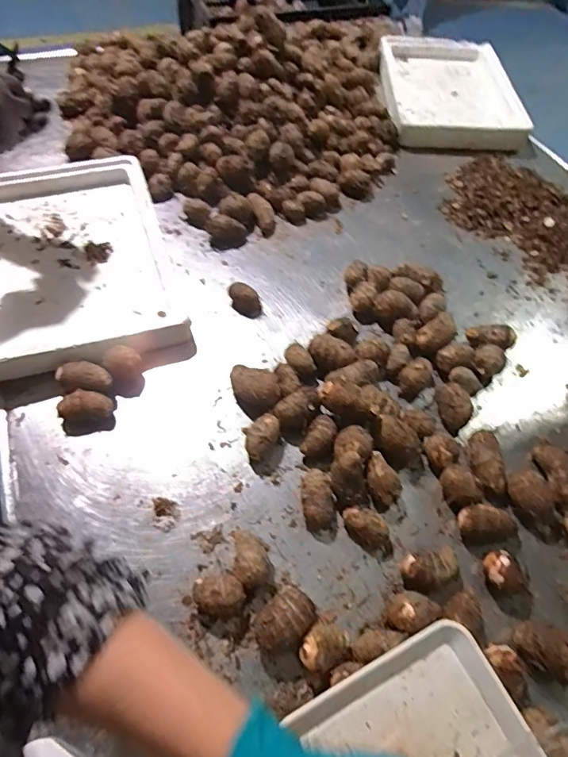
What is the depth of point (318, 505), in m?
0.56
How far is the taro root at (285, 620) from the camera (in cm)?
49.9
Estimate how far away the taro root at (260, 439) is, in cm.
62.3
